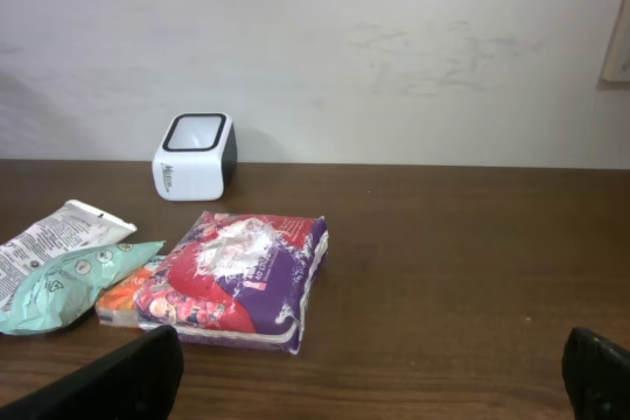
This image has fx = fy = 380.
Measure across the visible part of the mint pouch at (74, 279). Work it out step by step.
True span ≈ 5.1 cm
Edge pixels: (56, 257), (93, 303)
Apparent span = √((93 - 56)² + (303 - 257)²) = 59 px
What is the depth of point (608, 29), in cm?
50.6
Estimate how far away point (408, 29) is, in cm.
51.9
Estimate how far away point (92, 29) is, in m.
0.53
